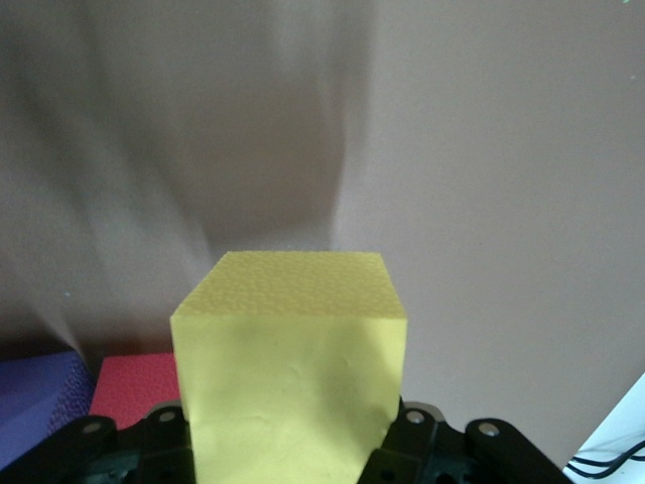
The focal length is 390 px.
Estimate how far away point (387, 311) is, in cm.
10.4
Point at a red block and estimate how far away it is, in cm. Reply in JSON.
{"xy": [137, 382], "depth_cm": 20.4}
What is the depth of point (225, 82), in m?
0.147
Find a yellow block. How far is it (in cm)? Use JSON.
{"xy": [289, 338], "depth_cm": 10.0}
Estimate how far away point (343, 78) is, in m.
0.154
